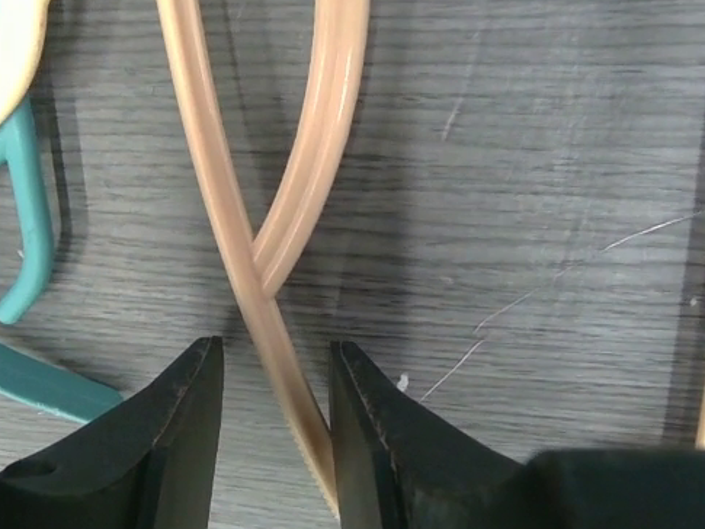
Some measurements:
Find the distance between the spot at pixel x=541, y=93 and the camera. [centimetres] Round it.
About 13 centimetres.
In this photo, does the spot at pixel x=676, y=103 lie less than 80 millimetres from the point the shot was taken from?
No.
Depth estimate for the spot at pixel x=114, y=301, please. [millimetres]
About 149 millimetres.
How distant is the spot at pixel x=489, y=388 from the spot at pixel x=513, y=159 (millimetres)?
About 53 millimetres.
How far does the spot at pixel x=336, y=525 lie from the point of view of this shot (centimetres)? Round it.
About 16 centimetres.
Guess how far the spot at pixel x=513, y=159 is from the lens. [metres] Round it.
About 0.13 metres.
